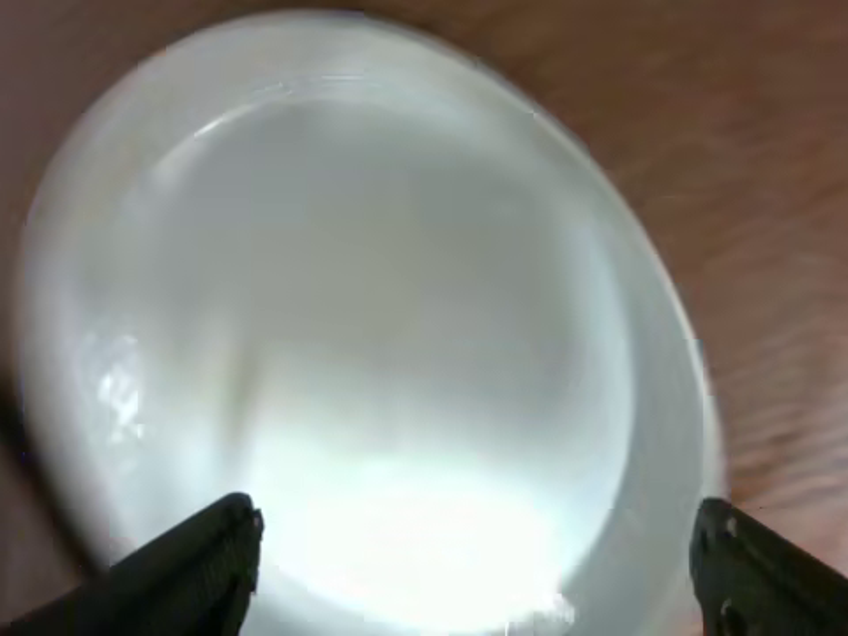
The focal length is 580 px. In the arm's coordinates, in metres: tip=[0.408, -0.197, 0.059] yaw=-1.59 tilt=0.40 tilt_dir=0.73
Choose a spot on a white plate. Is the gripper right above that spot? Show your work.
White plate: at (357, 329)
Spot straight below the gripper: (541, 409)
Offset right in the picture: about -0.055 m
Offset up in the picture: about 0.020 m
Picture right, in the arm's axes = (cos(yaw), sin(yaw)) = (cos(-1.59), sin(-1.59)) = (-0.019, -1.000)
Picture up, in the arm's axes = (-sin(yaw), cos(yaw)) = (1.000, -0.019)
Move = offset right * picture right + offset up * picture up = -0.055 * (-0.019, -1.000) + 0.020 * (1.000, -0.019) = (0.021, 0.055) m
Target = tip + move = (0.408, -0.197) + (0.021, 0.055) = (0.429, -0.142) m
Length of the move = sqrt(0.021^2 + 0.055^2) = 0.059 m
Lined up (within 0.02 m)? 0.059 >= 0.02, so no
